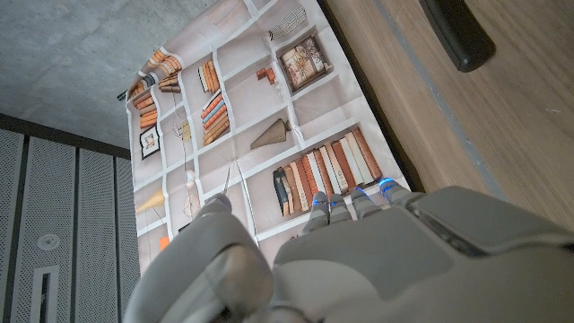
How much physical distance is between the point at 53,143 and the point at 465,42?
175.6cm

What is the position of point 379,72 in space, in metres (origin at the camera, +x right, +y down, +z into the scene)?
(0.192, -0.191, 0.416)

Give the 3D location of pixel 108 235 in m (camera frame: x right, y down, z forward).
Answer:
(-1.053, 0.344, 1.164)

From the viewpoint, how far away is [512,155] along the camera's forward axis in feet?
0.584

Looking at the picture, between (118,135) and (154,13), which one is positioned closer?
(154,13)

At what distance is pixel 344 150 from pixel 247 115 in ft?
1.079

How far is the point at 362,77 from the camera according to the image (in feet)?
1.705

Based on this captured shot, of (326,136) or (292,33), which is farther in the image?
(292,33)

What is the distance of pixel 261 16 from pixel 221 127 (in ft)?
1.312

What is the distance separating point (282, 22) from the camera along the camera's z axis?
675mm

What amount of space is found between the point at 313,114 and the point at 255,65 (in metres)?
0.281

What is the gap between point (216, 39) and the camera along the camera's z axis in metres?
0.764

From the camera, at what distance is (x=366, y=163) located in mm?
462

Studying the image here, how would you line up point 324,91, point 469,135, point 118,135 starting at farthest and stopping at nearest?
point 118,135 > point 324,91 > point 469,135

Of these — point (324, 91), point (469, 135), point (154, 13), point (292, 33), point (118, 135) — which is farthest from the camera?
point (118, 135)

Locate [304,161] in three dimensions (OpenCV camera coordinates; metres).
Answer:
(0.044, -0.026, 0.526)

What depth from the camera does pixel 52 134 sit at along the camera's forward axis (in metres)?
1.135

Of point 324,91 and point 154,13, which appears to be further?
point 154,13

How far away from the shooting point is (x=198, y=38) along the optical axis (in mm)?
760

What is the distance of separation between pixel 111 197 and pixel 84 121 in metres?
0.438

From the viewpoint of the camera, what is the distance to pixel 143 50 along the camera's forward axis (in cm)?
92.8

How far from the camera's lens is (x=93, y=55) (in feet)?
2.896

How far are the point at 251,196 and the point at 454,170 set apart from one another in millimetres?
444
